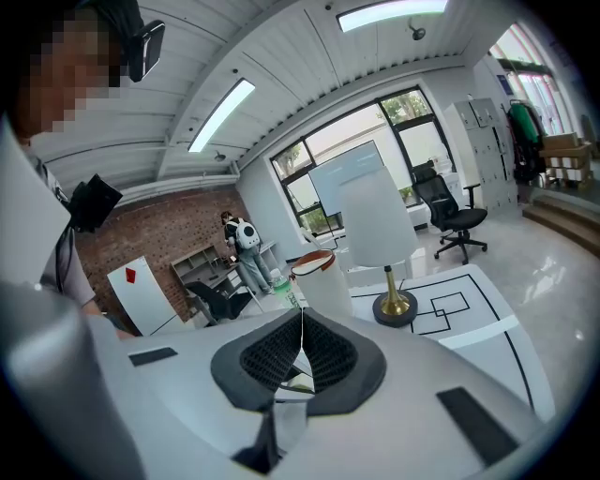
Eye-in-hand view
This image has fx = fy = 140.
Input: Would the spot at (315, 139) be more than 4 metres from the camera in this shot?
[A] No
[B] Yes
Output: A
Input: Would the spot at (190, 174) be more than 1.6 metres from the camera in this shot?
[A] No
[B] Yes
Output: B
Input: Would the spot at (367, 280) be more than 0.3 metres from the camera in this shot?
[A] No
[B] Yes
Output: B
